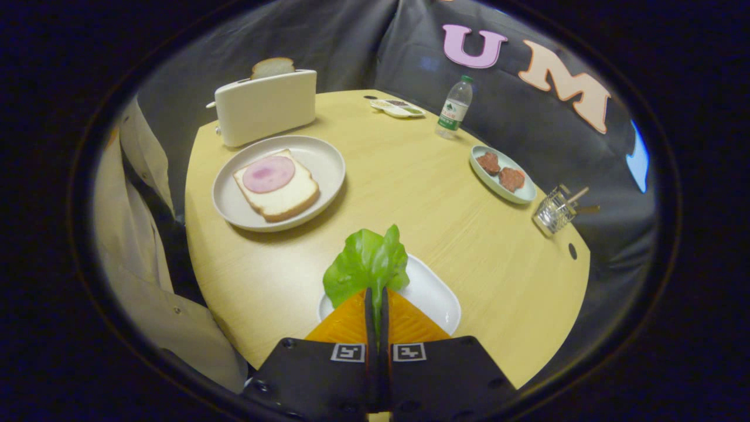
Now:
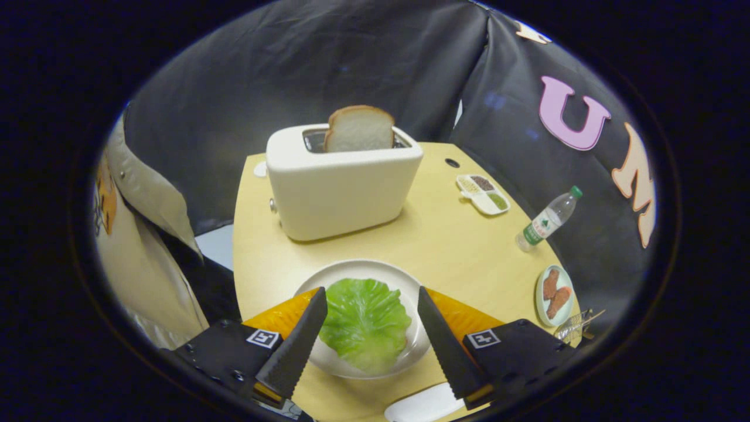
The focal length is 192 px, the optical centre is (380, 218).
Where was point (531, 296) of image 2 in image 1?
[468, 170]
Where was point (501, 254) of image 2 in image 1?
[419, 139]
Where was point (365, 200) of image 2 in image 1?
[280, 105]
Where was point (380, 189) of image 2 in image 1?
[289, 95]
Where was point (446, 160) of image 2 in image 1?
[365, 96]
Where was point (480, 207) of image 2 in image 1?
[391, 113]
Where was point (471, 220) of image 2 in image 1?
[386, 121]
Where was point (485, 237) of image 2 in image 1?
[399, 130]
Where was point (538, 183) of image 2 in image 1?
hidden
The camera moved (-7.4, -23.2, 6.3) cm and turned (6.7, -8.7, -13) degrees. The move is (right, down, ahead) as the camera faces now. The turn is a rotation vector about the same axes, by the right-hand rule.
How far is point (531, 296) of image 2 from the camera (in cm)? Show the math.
In image 1: (468, 170)
Lens distortion: too large to triangulate
Estimated depth ≈ 30.3 cm
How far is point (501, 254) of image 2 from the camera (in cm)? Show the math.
In image 1: (419, 139)
Lens distortion: too large to triangulate
Estimated depth ≈ 36.9 cm
